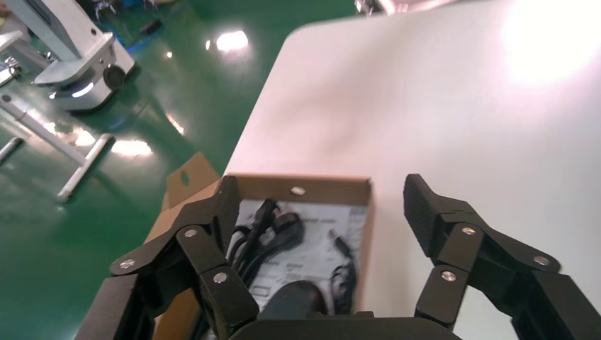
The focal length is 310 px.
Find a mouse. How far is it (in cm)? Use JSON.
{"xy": [298, 300], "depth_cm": 28.4}
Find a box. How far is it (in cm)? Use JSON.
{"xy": [305, 188], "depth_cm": 34.9}
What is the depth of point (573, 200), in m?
0.31
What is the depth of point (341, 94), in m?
0.47
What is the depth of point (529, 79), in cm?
41.5
